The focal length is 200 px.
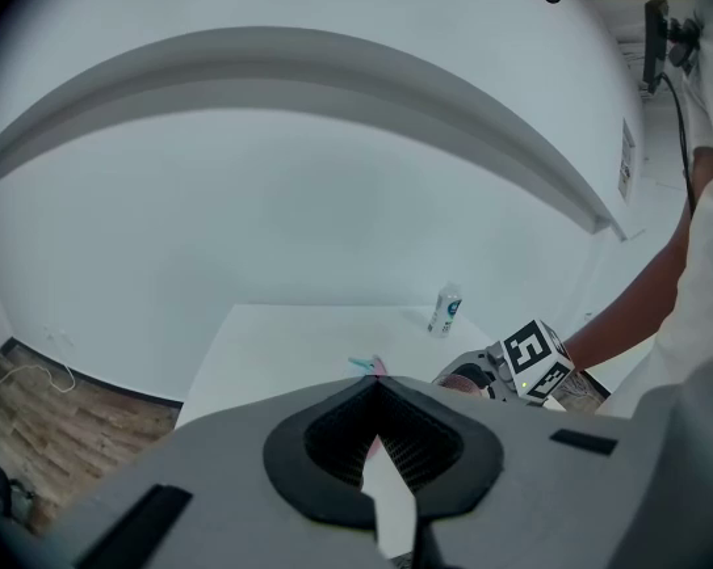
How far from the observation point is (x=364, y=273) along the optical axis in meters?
0.679

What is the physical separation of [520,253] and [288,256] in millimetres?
1026

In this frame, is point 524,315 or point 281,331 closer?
point 281,331

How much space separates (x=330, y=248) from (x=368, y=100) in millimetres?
471

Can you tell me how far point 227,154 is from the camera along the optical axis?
456 mm

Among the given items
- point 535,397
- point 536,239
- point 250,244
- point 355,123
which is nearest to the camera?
point 535,397

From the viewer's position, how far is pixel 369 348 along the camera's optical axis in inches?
19.61

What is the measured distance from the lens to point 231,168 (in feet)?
1.559

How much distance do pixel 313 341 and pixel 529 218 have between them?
1.047m

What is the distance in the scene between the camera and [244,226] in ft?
1.800

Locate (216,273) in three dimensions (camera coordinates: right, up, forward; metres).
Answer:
(-0.462, 0.035, 0.588)

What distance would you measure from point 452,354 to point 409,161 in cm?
59.7

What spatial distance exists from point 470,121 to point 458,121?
2.05 inches

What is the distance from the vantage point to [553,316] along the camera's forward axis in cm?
109.1

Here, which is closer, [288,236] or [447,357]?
[447,357]

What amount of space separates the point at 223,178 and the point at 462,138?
77.5cm

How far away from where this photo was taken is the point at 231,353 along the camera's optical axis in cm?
41.3

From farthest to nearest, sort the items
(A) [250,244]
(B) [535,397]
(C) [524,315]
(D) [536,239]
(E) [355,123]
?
(C) [524,315], (D) [536,239], (A) [250,244], (E) [355,123], (B) [535,397]

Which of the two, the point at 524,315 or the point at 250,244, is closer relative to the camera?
the point at 250,244

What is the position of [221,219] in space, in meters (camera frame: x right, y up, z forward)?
(-0.409, 0.192, 0.527)

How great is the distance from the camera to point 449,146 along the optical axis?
539 millimetres

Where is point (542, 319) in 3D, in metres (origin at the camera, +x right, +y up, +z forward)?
(1.323, -0.259, 1.060)

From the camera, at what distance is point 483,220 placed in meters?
0.672
